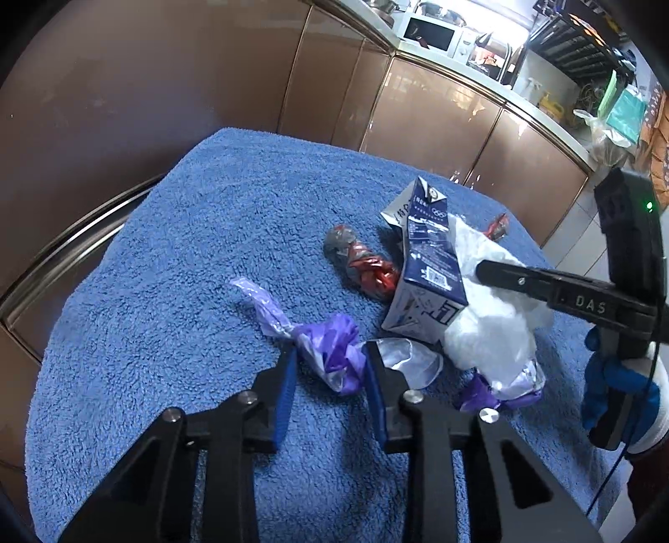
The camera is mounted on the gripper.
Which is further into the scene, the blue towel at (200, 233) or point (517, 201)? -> point (517, 201)
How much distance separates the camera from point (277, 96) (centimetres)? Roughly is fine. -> 38 centimetres
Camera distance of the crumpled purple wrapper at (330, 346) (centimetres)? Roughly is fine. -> 11 centimetres
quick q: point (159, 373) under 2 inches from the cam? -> no
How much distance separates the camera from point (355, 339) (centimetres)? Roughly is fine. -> 12 centimetres
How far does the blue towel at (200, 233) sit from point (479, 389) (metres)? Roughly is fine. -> 0.21 metres
